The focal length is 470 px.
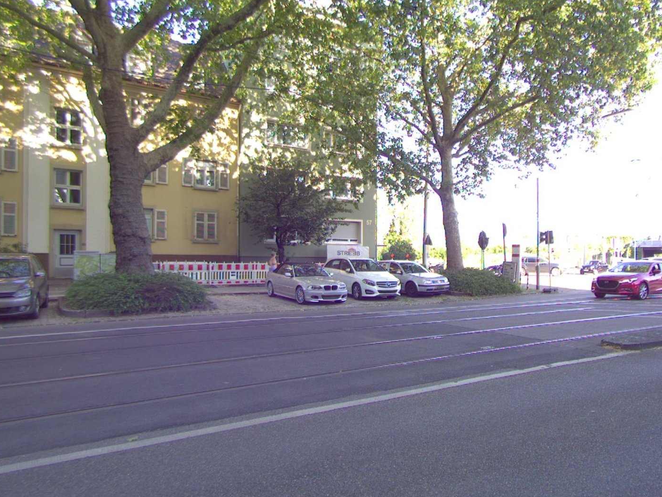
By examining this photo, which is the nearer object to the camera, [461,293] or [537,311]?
[537,311]

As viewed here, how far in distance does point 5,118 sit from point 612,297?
27229 millimetres

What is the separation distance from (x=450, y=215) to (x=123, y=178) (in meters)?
14.4

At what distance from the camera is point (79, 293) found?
42.0 ft

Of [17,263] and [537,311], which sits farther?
[17,263]

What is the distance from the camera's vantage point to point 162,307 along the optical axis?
13.4 m

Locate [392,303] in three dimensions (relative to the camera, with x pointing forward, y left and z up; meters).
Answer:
(15.21, -2.04, -1.73)

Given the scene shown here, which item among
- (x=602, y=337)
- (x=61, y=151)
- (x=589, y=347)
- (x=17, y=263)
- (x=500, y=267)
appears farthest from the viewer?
(x=61, y=151)

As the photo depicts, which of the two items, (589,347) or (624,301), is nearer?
(589,347)

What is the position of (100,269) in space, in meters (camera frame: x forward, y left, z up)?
(16.30, 7.81, -0.69)

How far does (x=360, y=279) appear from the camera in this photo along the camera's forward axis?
1756cm

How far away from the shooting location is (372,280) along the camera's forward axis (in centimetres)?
1741

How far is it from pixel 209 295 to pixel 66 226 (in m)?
11.8

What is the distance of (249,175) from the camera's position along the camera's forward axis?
26506 millimetres

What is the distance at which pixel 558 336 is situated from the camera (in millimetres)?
8082

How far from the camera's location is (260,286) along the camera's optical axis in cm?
2014

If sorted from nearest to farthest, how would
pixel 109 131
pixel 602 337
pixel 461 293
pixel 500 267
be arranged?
1. pixel 602 337
2. pixel 109 131
3. pixel 461 293
4. pixel 500 267

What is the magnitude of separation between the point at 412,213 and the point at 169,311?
53609 mm

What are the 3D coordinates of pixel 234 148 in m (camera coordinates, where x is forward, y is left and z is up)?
(28.42, 5.77, 5.75)

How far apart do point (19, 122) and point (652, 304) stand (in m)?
27.3

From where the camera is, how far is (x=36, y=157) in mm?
23271

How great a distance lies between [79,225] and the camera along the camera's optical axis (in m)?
24.1

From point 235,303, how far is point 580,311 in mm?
10040
